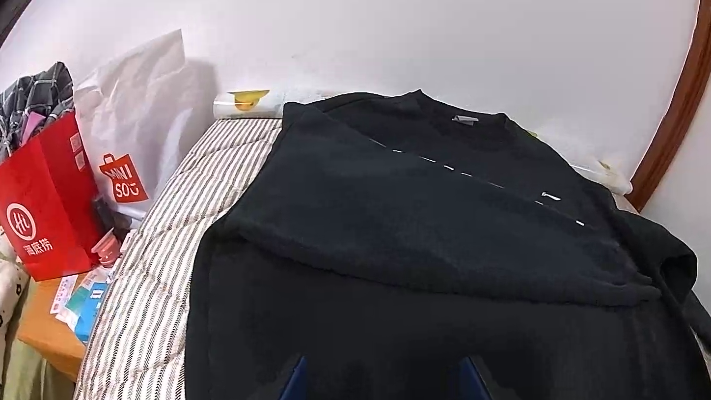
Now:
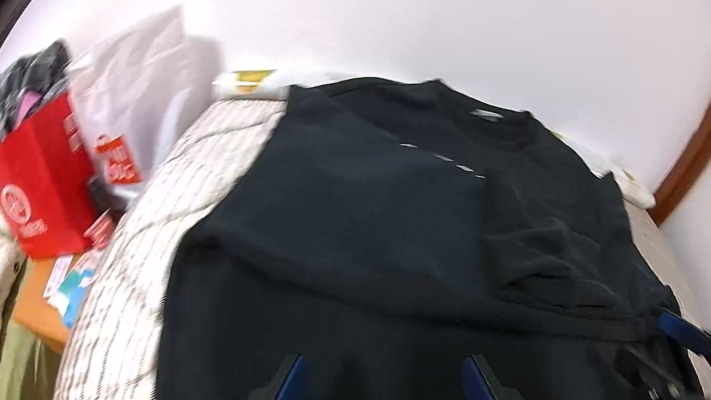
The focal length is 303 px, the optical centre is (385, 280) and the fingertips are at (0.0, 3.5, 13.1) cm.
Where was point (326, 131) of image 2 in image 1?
[324, 140]
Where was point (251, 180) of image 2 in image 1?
[262, 184]
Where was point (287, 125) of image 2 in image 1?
[291, 136]
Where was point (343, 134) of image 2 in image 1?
[340, 142]
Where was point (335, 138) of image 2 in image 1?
[333, 146]
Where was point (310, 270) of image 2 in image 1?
[327, 255]
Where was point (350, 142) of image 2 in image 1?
[347, 149]
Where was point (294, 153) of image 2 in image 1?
[298, 160]
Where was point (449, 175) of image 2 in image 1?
[438, 173]
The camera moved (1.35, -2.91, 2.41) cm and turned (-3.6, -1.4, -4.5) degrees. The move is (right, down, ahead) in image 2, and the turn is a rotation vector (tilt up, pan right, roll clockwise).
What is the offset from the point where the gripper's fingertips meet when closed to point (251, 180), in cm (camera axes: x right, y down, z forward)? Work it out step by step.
In image 1: (262, 184)
Lens distortion: too large to triangulate
Estimated depth ~ 22.1 cm
Right of the camera ~ -11.0 cm
Down from the camera ~ -8.2 cm
From the fingertips = (right, down, depth) - fingertips = (-11.0, -8.2, 22.1) - (0.0, 3.5, 13.1) = (-11.0, -11.7, 9.0) cm
Between the fingers? no
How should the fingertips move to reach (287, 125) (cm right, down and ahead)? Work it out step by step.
In image 1: (291, 136)
Lens distortion: large, but it mostly cancels out here
With the camera's turn undone = (291, 136) rotated by (3.6, 1.4, 4.5) degrees = (309, 106)
Parallax in x = 309 - 287 = 22 px
Pixels from centre = 309 - 385 = -76 px
Depth = (focal length * move right - pixels from centre * move ahead) / parallax = (303 * 1.35 - (-76) * 2.41) / 22 = (409.05 - (-183.16)) / 22 = 592.21 / 22 = 26.9 cm
Right of the camera ~ -9.9 cm
Down from the camera ~ -15.8 cm
From the fingertips = (right, down, depth) - fingertips = (-9.9, -15.8, 26.9) - (0.0, 3.5, 13.1) = (-9.9, -19.3, 13.8) cm
Between the fingers? no
